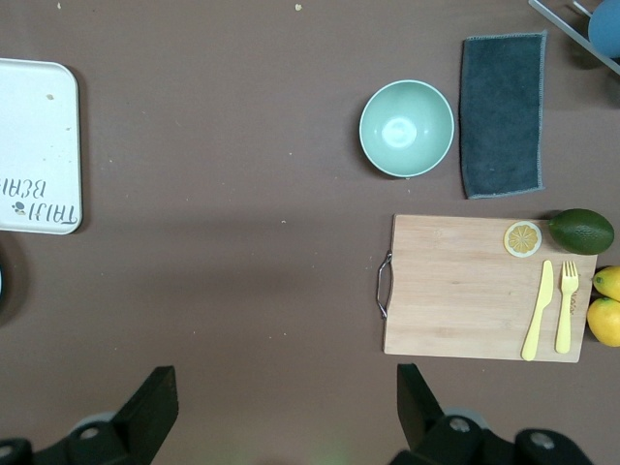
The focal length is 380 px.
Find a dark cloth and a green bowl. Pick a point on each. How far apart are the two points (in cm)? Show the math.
Dark cloth: at (503, 114), depth ≈ 56.8 cm
Green bowl: at (407, 127), depth ≈ 56.8 cm
Difference in the image plane ≈ 14.9 cm
Depth difference = 56.8 - 56.8 = 0.0 cm
Total distance = √(difference in the image plane² + depth difference²) = √(14.9² + 0.0²) = 14.9 cm
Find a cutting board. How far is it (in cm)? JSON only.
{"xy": [465, 285], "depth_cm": 60.9}
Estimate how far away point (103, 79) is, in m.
0.573
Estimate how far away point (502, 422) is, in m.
0.656
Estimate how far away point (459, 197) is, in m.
0.594
